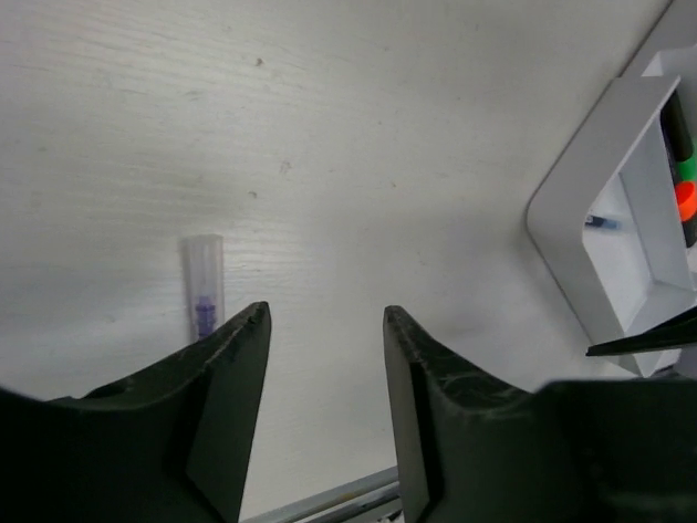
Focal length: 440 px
Q1. how far is it pixel (x=446, y=153) to pixel (x=144, y=147)
Answer in m.
A1. 0.163 meters

Q2. So which is further, pixel (x=238, y=468) or pixel (x=446, y=153)?
A2. pixel (x=446, y=153)

Q3. Is pixel (x=144, y=147) further away from the camera than pixel (x=416, y=366)?
A3. yes

Q4. Tell me if pixel (x=242, y=388) is farther away than pixel (x=334, y=31).
A4. no

Q5. Compute the depth of pixel (x=667, y=33) in camera coordinates. Answer in m.
A5. 0.323 meters

